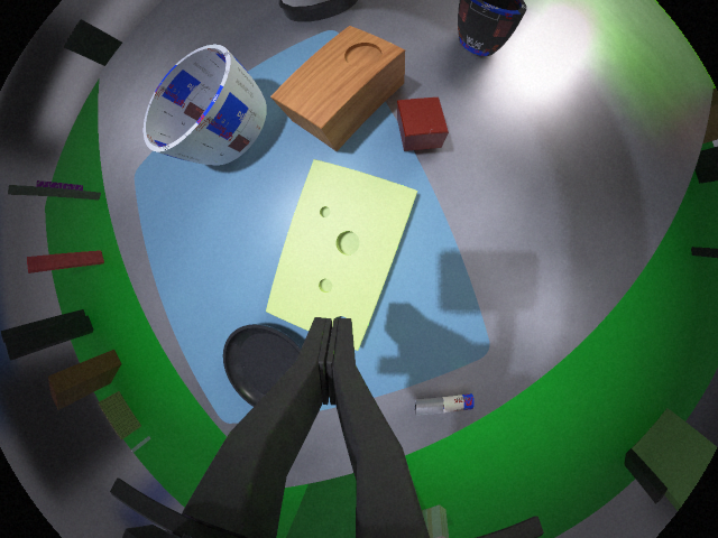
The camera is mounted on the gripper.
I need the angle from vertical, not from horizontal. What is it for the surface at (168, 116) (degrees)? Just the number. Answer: 2
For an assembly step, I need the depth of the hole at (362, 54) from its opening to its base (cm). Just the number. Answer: 0.4
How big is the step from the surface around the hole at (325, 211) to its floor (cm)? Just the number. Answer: 0.4
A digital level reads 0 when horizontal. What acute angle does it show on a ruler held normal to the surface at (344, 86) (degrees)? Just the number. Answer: 90
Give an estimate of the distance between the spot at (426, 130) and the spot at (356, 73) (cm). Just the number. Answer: 6.2
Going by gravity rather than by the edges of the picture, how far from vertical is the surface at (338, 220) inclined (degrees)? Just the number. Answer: 90
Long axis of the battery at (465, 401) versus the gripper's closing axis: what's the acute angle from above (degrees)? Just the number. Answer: 6
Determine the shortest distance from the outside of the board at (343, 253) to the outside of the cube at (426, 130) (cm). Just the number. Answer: 2.8
